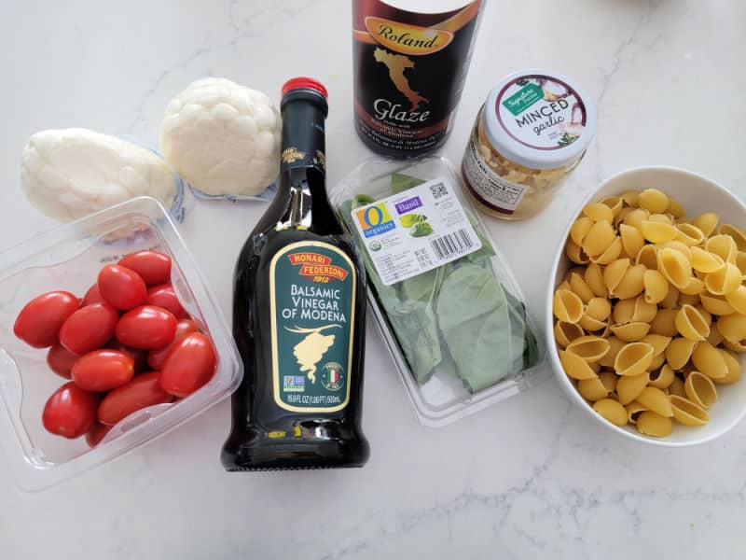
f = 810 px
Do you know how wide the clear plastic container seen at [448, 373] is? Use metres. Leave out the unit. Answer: 0.09
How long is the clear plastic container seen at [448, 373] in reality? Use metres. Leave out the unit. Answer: 0.17
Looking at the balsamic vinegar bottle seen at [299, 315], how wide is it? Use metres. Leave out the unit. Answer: 0.07
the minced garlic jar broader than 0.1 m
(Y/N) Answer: N
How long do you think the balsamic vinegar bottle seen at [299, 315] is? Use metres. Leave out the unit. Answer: 0.22
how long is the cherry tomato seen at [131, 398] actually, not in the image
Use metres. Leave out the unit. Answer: 0.04
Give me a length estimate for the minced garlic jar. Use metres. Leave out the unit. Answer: 0.09
